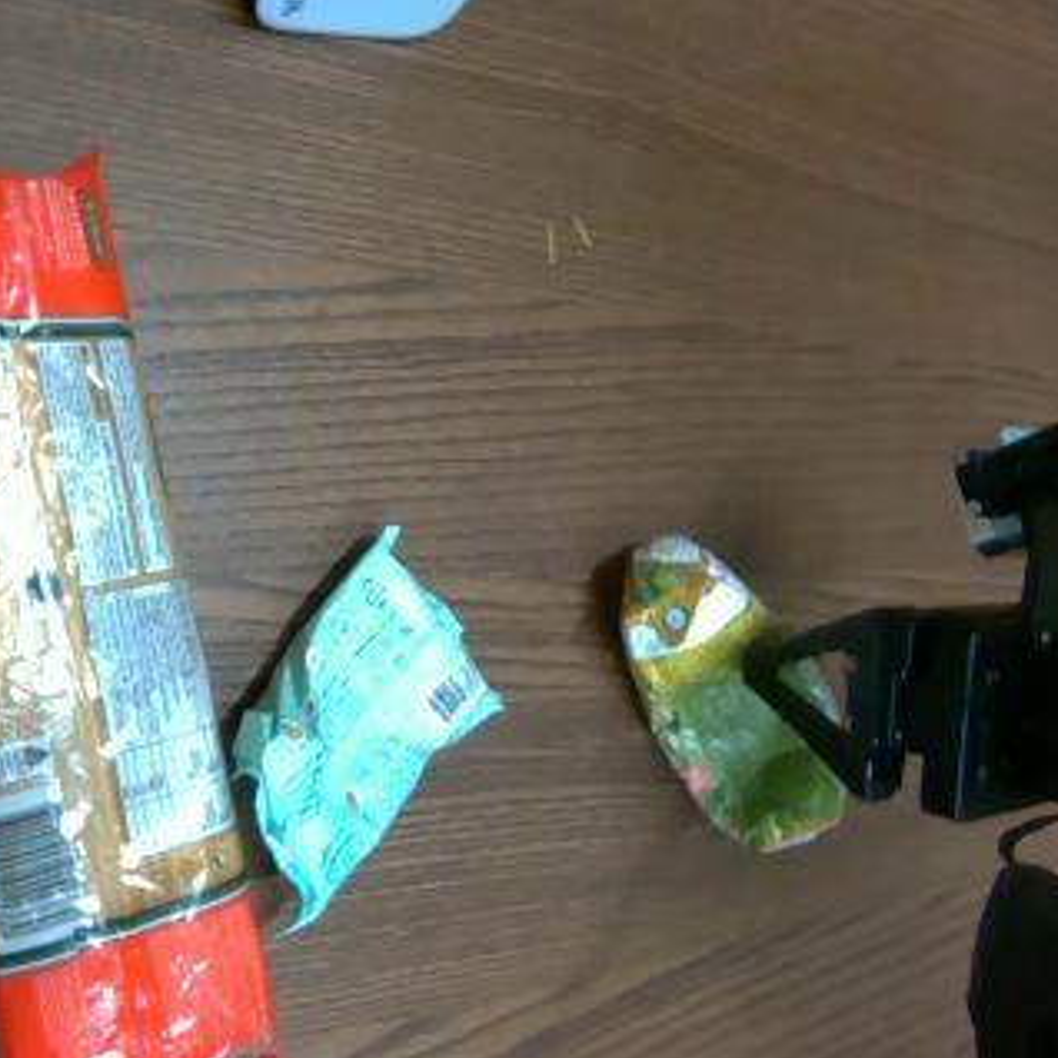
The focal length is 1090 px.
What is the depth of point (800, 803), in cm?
43.8
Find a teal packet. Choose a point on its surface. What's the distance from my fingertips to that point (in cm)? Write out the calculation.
Where the fingertips would meet: at (374, 924), depth ≈ 9.5 cm
Teal packet: at (377, 693), depth ≈ 37.5 cm
Ahead = object depth − fingertip depth = 37.5 − 9.5 = 28.0 cm
Right of the fingertips ≈ -0.2 cm
Down from the fingertips ≈ 1.9 cm
Distance = √(ahead² + right² + down²) = √(28.0² + (-0.2)² + 1.9²) = 28.1 cm
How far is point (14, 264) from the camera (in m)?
0.323
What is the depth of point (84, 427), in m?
0.328
